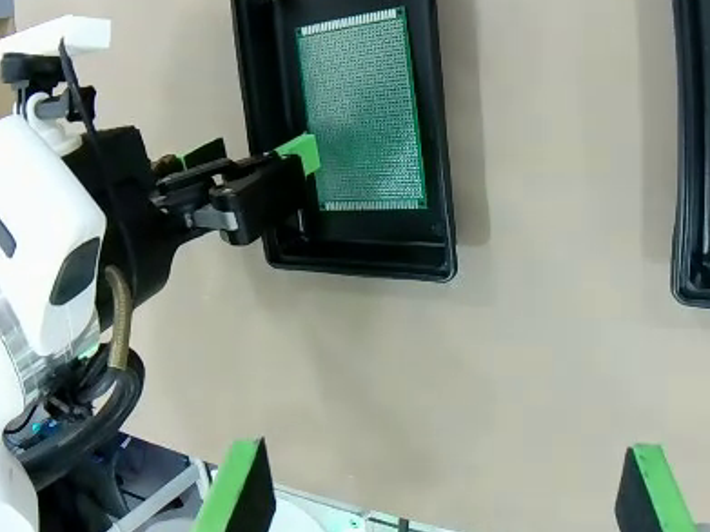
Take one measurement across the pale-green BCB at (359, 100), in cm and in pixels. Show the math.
True span ≈ 12.2 cm
Edge pixels: (349, 16), (373, 211)
Apparent span = √((373 − 349)² + (211 − 16)²) = 196 px
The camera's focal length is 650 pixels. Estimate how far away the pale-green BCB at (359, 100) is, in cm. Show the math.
Distance = focal length × true span / apparent span = 650 × 12.2 / 196 = 40.5 cm
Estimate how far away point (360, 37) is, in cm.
36.8
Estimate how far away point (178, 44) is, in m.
0.433
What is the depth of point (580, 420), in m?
0.386
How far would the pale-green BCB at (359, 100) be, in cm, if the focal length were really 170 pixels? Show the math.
Distance = focal length × true span / apparent span = 170 × 12.2 / 196 = 10.6 cm
